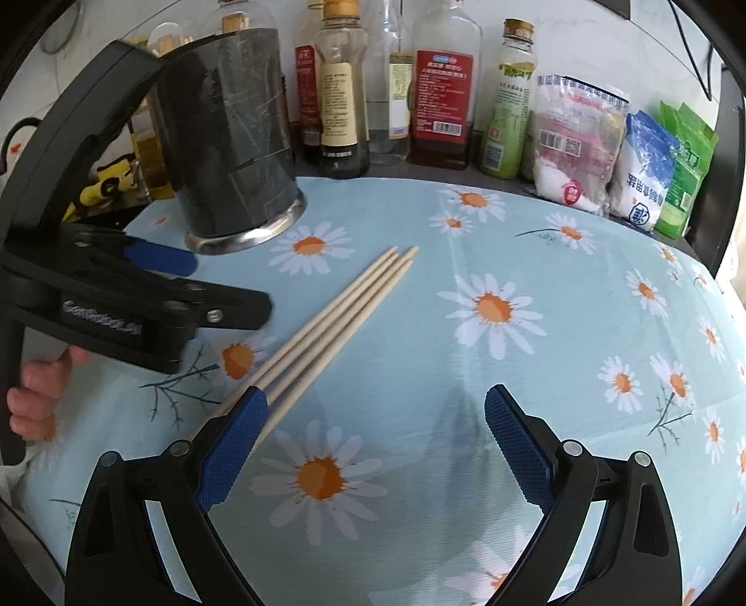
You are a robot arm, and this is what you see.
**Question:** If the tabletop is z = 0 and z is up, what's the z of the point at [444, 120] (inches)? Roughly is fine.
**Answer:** About 2 in

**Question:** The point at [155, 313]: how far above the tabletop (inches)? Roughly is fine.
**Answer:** About 3 in

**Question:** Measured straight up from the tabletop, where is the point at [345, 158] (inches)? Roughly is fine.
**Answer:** About 1 in

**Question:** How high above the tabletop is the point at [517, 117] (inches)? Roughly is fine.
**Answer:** About 3 in

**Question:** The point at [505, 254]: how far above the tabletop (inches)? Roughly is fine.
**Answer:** About 0 in

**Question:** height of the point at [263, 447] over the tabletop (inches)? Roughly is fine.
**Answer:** About 0 in

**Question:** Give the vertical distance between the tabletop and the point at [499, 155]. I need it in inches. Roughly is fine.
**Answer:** About 1 in

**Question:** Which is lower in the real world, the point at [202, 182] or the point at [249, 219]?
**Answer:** The point at [249, 219]

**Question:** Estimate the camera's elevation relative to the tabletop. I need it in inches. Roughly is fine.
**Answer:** About 5 in

